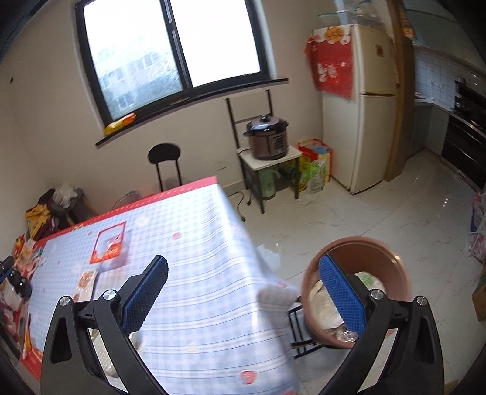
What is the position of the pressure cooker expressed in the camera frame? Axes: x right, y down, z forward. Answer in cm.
(15.1, -43.7, 110.6)
